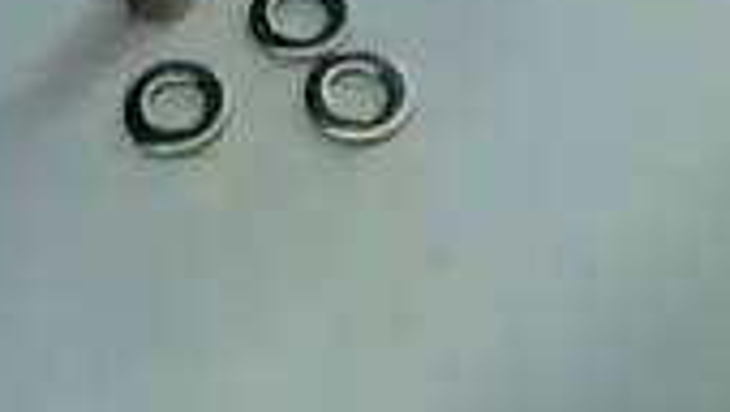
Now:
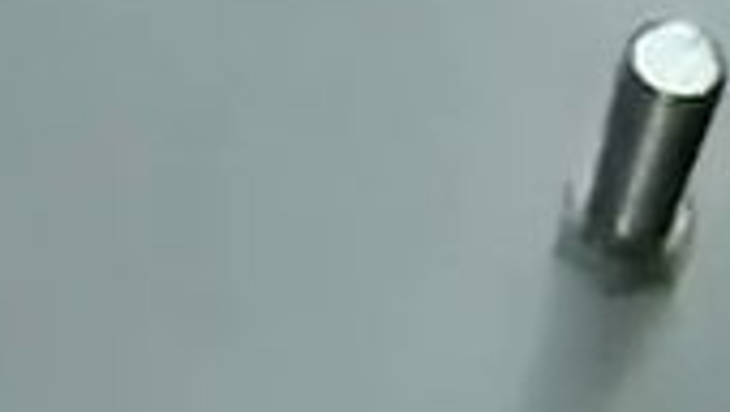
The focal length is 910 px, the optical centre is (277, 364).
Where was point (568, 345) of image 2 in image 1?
out of view
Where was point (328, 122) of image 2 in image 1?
out of view
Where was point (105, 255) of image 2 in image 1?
out of view
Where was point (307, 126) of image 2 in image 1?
out of view
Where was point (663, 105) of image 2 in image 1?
out of view
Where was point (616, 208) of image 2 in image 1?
out of view
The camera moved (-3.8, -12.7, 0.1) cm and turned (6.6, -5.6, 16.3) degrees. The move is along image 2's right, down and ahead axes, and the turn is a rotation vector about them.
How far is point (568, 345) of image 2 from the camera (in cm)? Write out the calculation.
Same point in image 1: out of view, so can't triangulate
Depth ≈ 19.5 cm
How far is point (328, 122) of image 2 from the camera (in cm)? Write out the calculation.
Same point in image 1: out of view, so can't triangulate
Depth ≈ 22.4 cm
